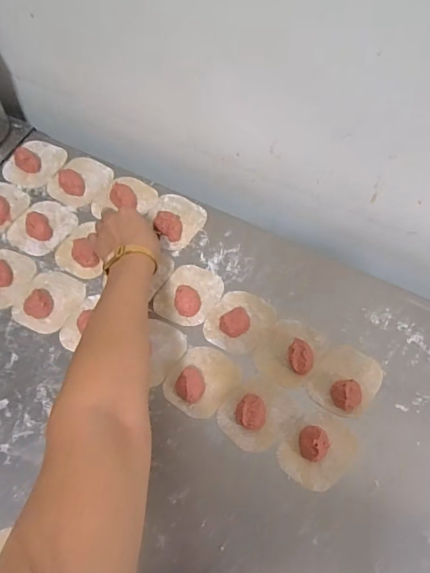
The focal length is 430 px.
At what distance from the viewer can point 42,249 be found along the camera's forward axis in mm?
602

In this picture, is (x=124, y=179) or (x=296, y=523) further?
(x=124, y=179)

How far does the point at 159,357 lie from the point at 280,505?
0.716 ft

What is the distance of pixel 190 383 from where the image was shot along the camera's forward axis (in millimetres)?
485

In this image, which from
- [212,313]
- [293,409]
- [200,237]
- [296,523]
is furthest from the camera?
[200,237]

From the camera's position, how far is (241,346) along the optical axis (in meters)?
0.523

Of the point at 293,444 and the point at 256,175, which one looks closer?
the point at 293,444

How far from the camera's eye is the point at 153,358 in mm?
518

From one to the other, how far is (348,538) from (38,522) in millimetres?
340

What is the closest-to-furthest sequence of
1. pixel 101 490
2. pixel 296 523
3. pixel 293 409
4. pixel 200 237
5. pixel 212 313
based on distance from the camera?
1. pixel 101 490
2. pixel 296 523
3. pixel 293 409
4. pixel 212 313
5. pixel 200 237

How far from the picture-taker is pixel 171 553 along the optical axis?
41.8 cm

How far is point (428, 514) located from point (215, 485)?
0.229m

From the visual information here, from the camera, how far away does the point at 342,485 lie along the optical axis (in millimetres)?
441

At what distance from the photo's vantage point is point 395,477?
1.453ft

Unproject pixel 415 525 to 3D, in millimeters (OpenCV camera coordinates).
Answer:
(213, 253, 419)

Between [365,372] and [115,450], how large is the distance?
0.347 meters

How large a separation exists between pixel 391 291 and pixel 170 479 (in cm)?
36.3

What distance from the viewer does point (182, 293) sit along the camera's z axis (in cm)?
54.3

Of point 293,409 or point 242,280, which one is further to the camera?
point 242,280

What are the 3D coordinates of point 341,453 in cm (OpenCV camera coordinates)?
(14.4, 19.0, 46.0)

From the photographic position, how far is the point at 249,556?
0.413 meters

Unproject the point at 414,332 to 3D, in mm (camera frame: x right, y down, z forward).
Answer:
(252, 60, 528)

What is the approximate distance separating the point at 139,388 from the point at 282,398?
0.710 feet
